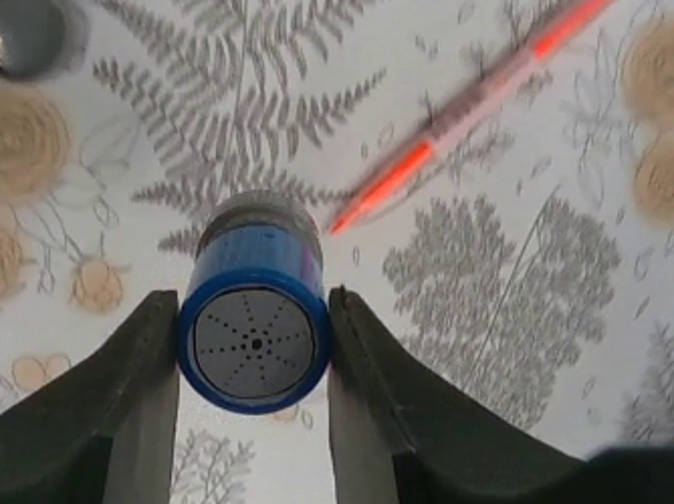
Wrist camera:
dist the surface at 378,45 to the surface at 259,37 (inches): 1.6
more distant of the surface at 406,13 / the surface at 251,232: surface at 406,13
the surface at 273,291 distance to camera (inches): 5.2
